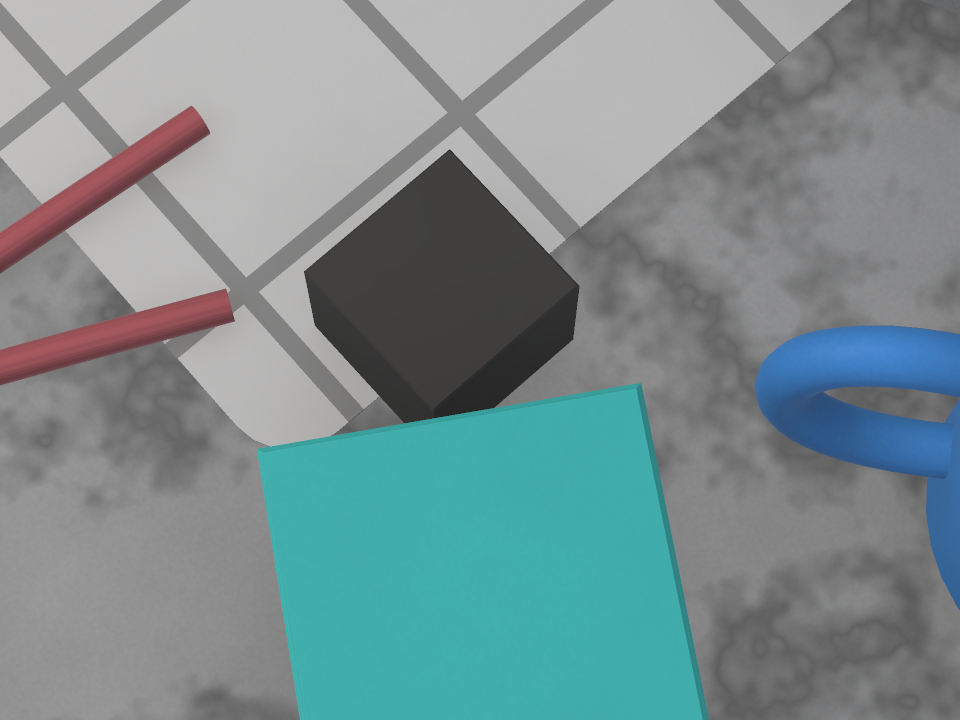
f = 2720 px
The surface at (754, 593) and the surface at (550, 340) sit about 0.06 m from each other.
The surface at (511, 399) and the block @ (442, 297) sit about 0.04 m from each other.
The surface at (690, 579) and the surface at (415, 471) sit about 0.08 m from each other.
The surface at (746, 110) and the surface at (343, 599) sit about 0.14 m from each other.
